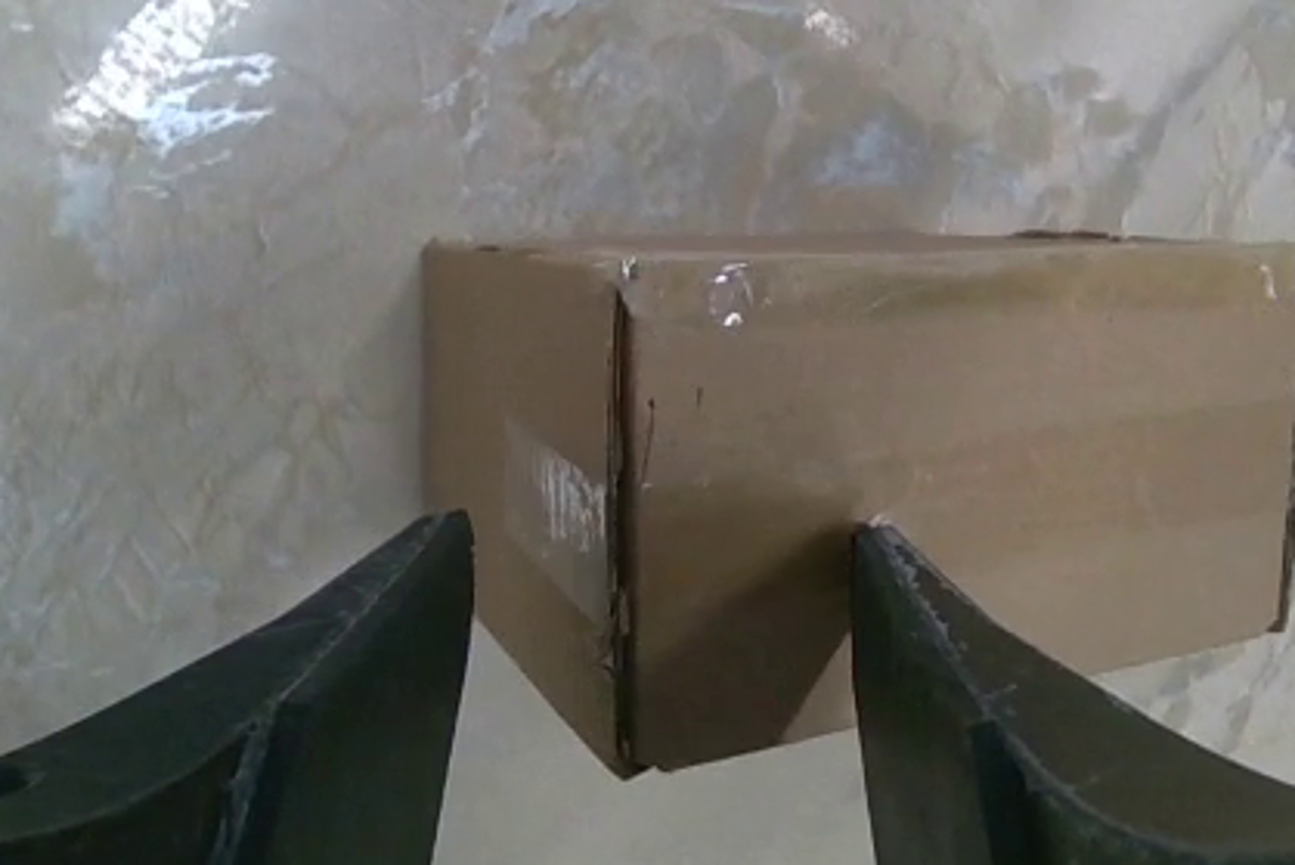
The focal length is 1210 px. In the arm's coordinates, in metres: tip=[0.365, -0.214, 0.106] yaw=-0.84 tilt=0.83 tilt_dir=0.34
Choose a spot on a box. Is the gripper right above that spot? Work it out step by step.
Box: pixel (673, 426)
Spot straight below the gripper: (656, 544)
Offset right in the image ≈ -0.002 m
Offset up in the image ≈ 0.016 m
Image right, in the arm's axes = (cos(yaw), sin(yaw)) = (cos(-0.84), sin(-0.84)) = (0.667, -0.745)
Image up, in the arm's axes = (-sin(yaw), cos(yaw)) = (0.745, 0.667)
Move = offset right × image right + offset up × image up = -0.002 × (0.667, -0.745) + 0.016 × (0.745, 0.667) = (0.011, 0.012) m
Target = tip + move = (0.365, -0.214) + (0.011, 0.012) = (0.376, -0.202) m
Distance to move = √(0.011² + 0.012²) = 0.016 m
Lined up (within 0.02 m)? 0.016 < 0.02, so yes
